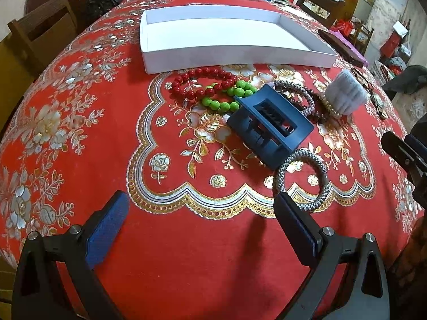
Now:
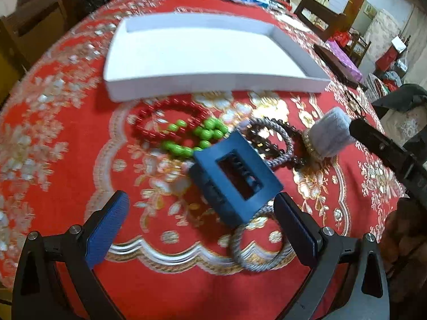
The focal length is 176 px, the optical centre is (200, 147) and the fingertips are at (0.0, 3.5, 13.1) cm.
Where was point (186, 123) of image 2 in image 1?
[220, 84]
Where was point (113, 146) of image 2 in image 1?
[153, 107]
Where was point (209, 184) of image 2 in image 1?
[250, 128]
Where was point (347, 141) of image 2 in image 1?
[360, 97]
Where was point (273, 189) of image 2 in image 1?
[307, 129]
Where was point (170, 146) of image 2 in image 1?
[209, 101]
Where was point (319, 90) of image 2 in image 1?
[328, 66]
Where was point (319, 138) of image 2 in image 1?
[334, 97]
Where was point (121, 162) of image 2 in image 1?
[162, 119]
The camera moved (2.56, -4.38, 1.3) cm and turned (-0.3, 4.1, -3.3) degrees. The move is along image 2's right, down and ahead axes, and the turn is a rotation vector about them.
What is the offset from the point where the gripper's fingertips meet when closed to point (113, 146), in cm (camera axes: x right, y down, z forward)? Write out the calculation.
In image 1: (153, 107)
Lens distortion: small
Corrected for the turn = (153, 107) rotated by (0.3, -4.1, 3.3) degrees = (142, 102)
Disparity in y = 102 - 146 = -44 px
Pixels from centre = 102 - 147 = -45 px
Depth = (focal length * move down - pixels from centre * move ahead) / disparity = (176 * (-4.38) - (-45) * 1.3) / (-44) = (-770.88 - (-58.5)) / (-44) = -712.38 / (-44) = 16.2 cm
Right of the camera ~ -8.8 cm
Down from the camera ~ -0.1 cm
From the fingertips = (right, down, depth) - fingertips = (-8.8, -0.1, 16.2) - (0.0, 3.5, 13.1) = (-8.8, -3.6, 3.1) cm
Would the fingertips close on that exact spot? no
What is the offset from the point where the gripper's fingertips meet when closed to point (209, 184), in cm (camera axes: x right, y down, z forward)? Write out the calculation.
In image 1: (250, 128)
Lens distortion: small
Corrected for the turn = (250, 128) rotated by (0.3, -4.1, 3.3) degrees = (238, 130)
Disparity in y = 130 - 184 = -54 px
Pixels from centre = 130 - 147 = -17 px
Depth = (focal length * move down - pixels from centre * move ahead) / disparity = (176 * (-4.38) - (-17) * 1.3) / (-54) = (-770.88 - (-22.1)) / (-54) = -748.78 / (-54) = 13.9 cm
Right of the camera = (x - centre x) * depth / focal length = (209 - 200) * 13.9 / 176 = 0.7 cm
Down from the camera = (y - centre y) * depth / focal length = (184 - 147) * 13.9 / 176 = 2.9 cm
From the fingertips = (right, down, depth) - fingertips = (0.7, 2.9, 13.9) - (0.0, 3.5, 13.1) = (0.7, -0.6, 0.8) cm
Would the fingertips close on that exact spot? maybe
